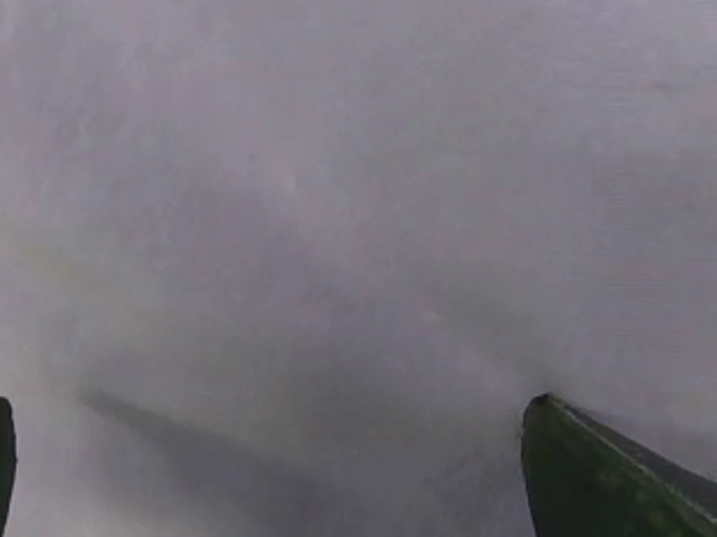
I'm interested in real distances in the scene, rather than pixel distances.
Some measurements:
pixel (695,56) → pixel (429,381) length	65 mm.
pixel (695,56) camera distance	142 mm.
direct distance pixel (642,217)–pixel (485,33)	38 mm.
point-to-point distance pixel (418,383)–pixel (402,65)	53 mm.
camera range to pixel (402,65)	149 mm.
estimated depth of pixel (28,284)	166 mm.
camera depth of pixel (485,33)	146 mm.
